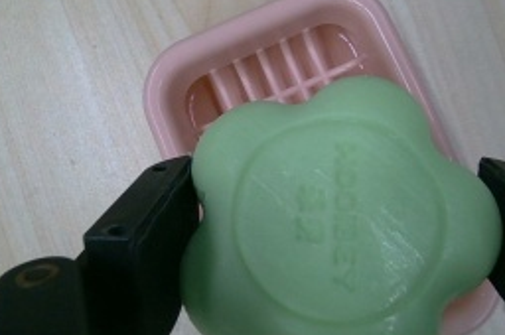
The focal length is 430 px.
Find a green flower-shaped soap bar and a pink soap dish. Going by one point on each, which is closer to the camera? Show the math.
Green flower-shaped soap bar: pixel (348, 237), depth ≈ 7.0 cm
Pink soap dish: pixel (318, 38), depth ≈ 14.6 cm
Depths: 7.0 < 14.6
Closer: green flower-shaped soap bar
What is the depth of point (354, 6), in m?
0.136
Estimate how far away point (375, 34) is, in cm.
13.6
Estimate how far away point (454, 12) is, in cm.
16.8
